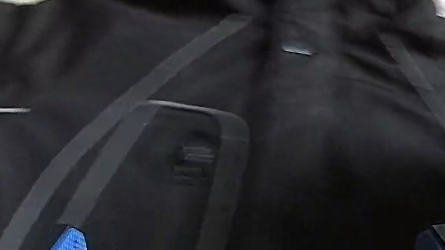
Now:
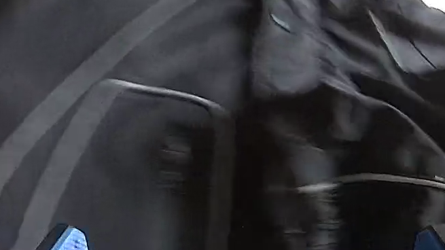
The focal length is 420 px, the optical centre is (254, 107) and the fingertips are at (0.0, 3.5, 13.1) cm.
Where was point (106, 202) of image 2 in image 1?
[135, 188]
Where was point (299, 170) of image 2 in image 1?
[297, 169]
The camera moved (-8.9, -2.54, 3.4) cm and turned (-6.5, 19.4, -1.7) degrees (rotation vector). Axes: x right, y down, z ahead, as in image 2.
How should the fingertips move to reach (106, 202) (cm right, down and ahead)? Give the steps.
Match in image 1: (135, 188)
Lens distortion: large, but it has little effect on this depth
With the camera's turn undone = (135, 188) rotated by (6.5, -19.4, 1.7) degrees = (-41, 142)
Parallax in x = -41 − 106 = -147 px
Pixels from centre = -41 − 254 = -295 px
Depth = (focal length × move right − pixels from centre × move ahead) ÷ parallax = (420 × (-8.9) − (-295) × 3.4) ÷ (-147) = (-3738 − (-1003)) ÷ (-147) = -2735 ÷ (-147) = 18.6 cm
Right of the camera ≈ -7.0 cm
Down from the camera ≈ 4.5 cm
From the fingertips = (right, down, depth) − fingertips = (-7.0, 4.5, 18.6) − (0.0, 3.5, 13.1) = (-7.0, 1.0, 5.5) cm
Between the fingers? no
